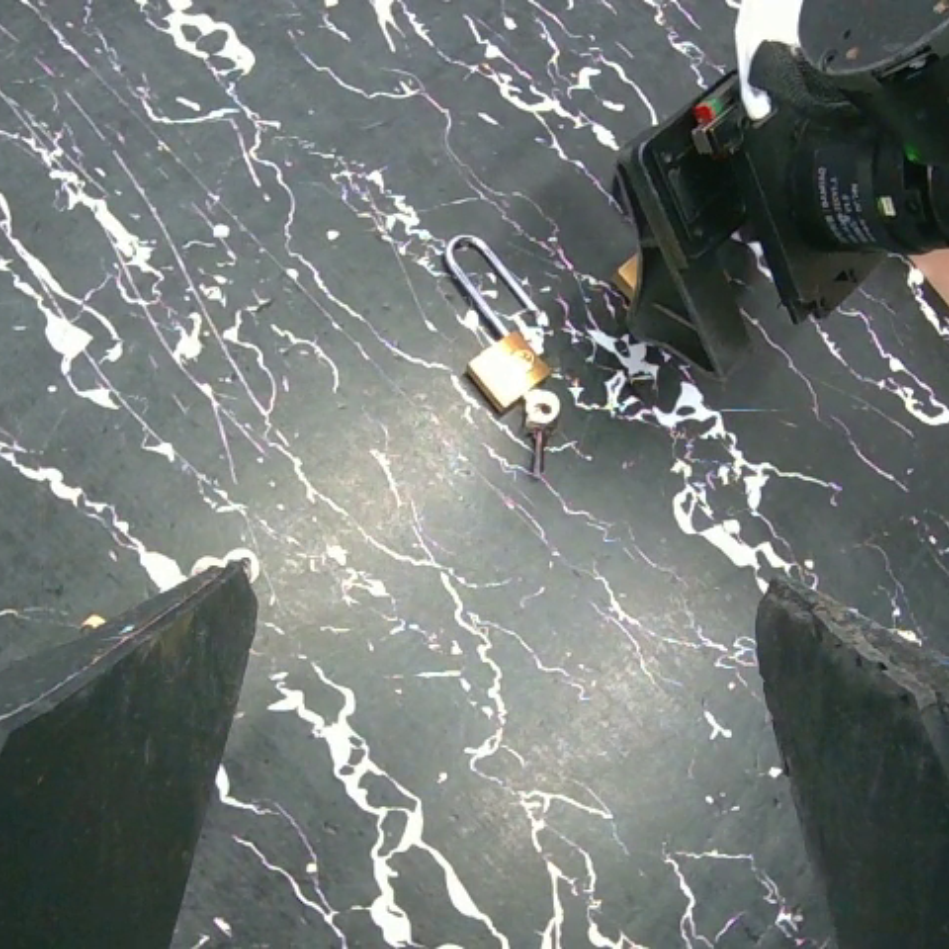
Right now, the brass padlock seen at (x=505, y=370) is 9.6 inches from the gripper tips.
